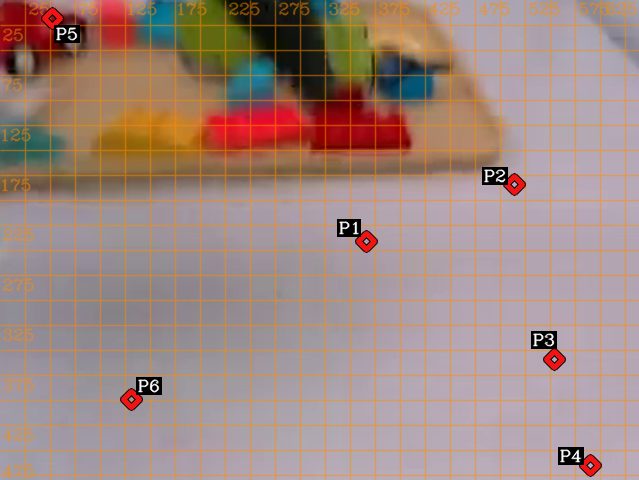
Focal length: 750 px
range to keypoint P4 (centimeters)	31
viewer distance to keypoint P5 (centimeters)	59
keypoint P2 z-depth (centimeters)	49
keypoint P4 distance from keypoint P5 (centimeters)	50
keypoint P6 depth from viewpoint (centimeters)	34
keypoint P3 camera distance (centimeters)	36
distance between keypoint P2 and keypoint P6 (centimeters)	28
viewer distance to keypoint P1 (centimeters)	43
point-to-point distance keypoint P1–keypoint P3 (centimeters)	13
